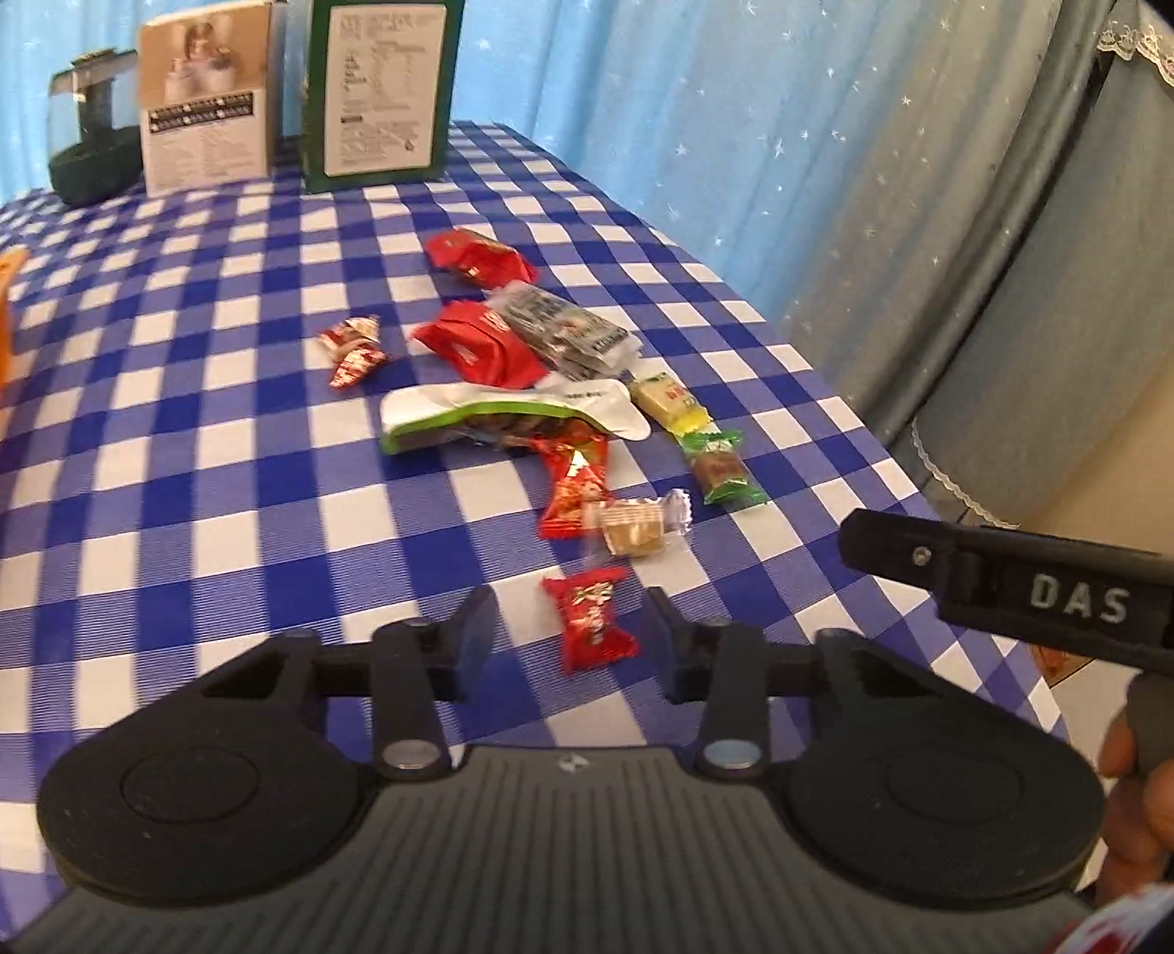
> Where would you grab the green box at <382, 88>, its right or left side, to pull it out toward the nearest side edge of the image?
left
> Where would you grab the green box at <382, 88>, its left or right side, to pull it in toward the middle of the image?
right
